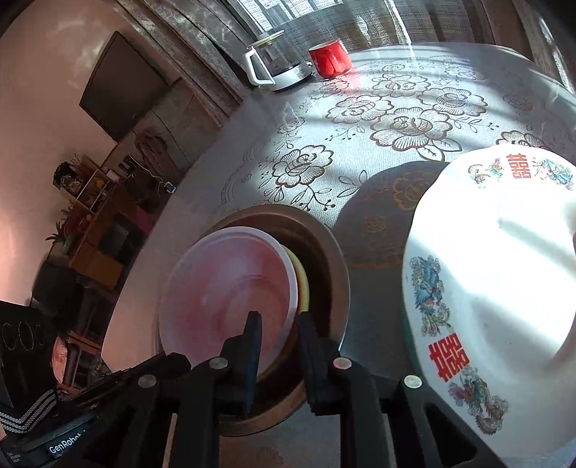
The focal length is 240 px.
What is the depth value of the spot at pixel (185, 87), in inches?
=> 44.4 in.
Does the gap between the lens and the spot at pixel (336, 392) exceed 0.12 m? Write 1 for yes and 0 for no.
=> 0
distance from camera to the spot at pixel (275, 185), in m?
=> 0.305 m.
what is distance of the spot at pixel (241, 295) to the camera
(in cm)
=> 17.7 cm.
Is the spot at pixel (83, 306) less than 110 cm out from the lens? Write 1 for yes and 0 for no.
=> 0
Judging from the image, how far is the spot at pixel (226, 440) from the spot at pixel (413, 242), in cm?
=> 21.1 cm.
